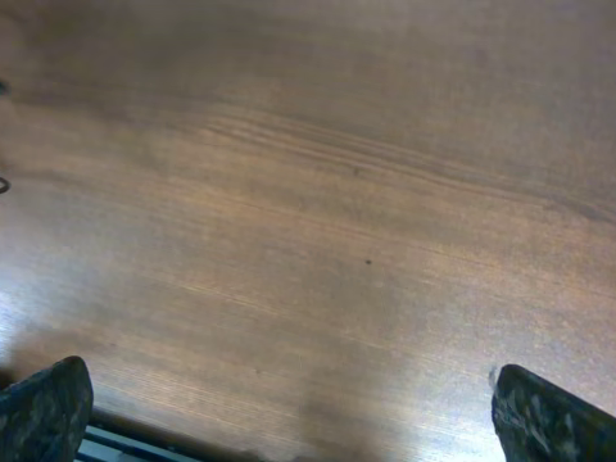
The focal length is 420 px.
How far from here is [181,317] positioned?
1.432ft

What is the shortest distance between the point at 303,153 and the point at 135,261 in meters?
0.22

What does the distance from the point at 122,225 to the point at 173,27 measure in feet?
0.82

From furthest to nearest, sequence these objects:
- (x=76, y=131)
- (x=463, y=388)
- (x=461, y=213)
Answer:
1. (x=76, y=131)
2. (x=461, y=213)
3. (x=463, y=388)

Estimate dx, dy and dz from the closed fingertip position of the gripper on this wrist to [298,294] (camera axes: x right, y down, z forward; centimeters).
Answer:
(-0.7, 3.1, 33.9)

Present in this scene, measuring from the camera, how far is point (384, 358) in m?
0.42

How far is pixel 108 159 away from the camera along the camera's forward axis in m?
0.47

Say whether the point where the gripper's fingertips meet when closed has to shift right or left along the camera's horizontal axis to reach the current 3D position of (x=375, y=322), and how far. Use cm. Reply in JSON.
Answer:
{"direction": "right", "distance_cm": 7.1}

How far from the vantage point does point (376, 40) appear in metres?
0.48

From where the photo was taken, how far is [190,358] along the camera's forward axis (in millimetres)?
428

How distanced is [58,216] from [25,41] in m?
0.24

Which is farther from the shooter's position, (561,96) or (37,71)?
(37,71)

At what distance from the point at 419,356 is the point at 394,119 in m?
0.25

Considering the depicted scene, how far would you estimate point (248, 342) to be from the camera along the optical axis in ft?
1.40

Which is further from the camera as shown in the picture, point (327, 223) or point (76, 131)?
point (76, 131)

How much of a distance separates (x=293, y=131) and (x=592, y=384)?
1.286 ft

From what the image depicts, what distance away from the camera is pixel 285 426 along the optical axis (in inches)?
16.17

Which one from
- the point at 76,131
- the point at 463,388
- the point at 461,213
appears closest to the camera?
the point at 463,388

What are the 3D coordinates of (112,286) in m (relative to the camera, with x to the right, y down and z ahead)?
(-0.214, 0.061, 0.447)

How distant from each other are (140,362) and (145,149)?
0.776ft

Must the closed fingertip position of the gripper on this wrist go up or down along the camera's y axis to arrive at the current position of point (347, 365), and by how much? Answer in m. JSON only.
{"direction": "down", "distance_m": 0.100}

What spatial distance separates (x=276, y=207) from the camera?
1.484ft

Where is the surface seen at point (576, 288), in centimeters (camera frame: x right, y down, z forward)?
(26.7, 5.7, 41.9)

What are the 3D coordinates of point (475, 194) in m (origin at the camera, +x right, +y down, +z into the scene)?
(0.176, -0.039, 0.442)

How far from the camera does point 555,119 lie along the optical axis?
0.45m

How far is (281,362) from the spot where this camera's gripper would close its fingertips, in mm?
343
